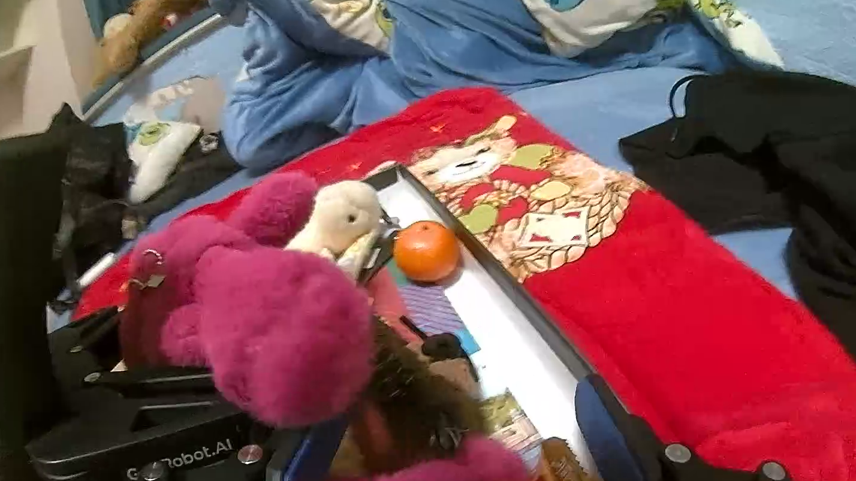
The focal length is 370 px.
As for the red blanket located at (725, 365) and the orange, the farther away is the orange.
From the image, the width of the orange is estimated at 3.8 cm.
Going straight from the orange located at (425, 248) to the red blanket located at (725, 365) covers 16.8 cm.
